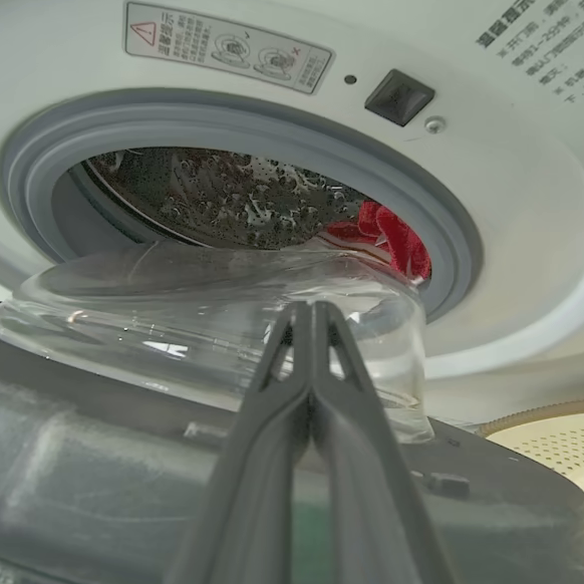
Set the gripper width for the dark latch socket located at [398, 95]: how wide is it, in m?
Maybe 0.019 metres.
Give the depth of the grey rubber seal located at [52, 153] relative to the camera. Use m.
It's 0.261 metres away.
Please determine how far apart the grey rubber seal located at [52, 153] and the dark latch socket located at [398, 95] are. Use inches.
They're about 7.3 inches apart.
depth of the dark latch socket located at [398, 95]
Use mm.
189 millimetres or so.
